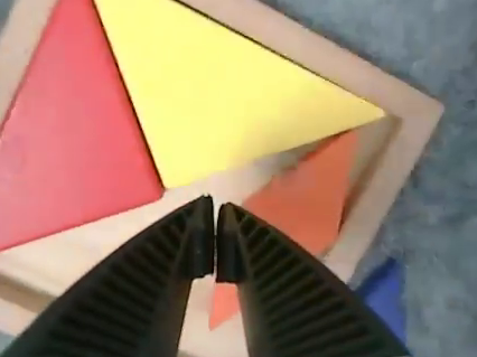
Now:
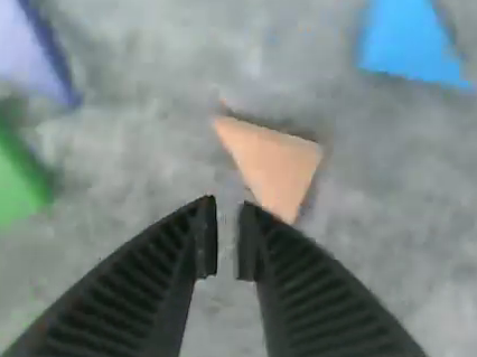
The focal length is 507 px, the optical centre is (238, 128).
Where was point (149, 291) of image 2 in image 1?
on the gripper
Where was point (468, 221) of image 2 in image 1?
out of view
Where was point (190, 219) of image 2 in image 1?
on the gripper
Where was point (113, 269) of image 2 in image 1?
on the gripper
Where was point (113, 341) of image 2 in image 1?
on the gripper
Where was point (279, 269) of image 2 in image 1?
on the gripper
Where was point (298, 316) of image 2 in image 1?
on the gripper
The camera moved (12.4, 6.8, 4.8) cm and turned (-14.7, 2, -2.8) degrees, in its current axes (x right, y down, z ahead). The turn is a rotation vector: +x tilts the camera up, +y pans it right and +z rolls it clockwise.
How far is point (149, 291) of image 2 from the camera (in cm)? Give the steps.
In image 1: it moves with the camera, so can't triangulate
Estimated depth ≈ 9.7 cm
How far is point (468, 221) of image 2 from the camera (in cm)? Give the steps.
In image 1: out of view, so can't triangulate
Estimated depth ≈ 17.9 cm
